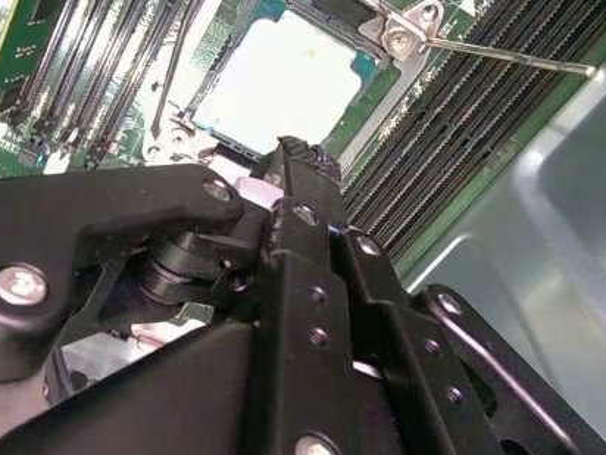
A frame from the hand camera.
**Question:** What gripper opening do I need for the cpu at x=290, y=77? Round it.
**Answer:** Approx. 4 centimetres

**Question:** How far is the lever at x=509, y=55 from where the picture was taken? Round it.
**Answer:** Approx. 20 centimetres

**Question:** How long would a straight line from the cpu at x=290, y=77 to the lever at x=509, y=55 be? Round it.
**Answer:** Approx. 7 centimetres

